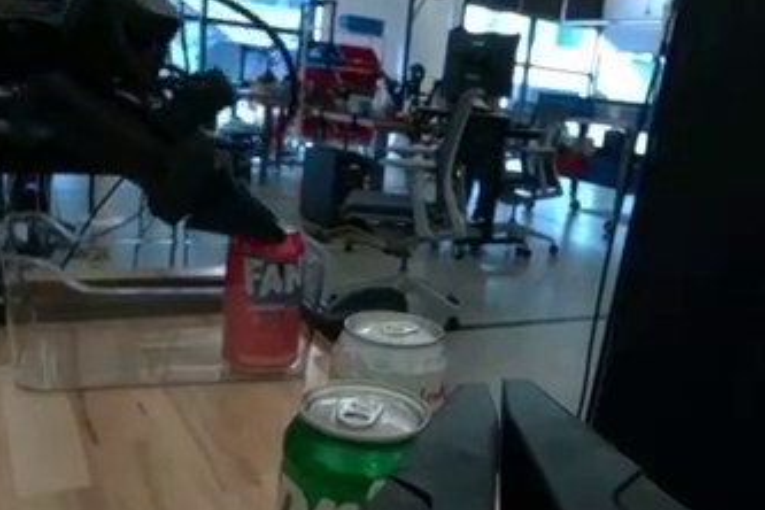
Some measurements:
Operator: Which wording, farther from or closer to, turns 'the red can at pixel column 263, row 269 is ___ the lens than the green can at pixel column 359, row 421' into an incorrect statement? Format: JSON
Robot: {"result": "closer to"}
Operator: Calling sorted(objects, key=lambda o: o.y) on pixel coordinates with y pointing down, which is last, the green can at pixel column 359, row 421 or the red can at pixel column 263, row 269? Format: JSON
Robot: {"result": "the green can"}
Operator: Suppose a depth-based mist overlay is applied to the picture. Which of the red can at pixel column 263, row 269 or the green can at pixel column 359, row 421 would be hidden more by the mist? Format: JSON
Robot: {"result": "the red can"}
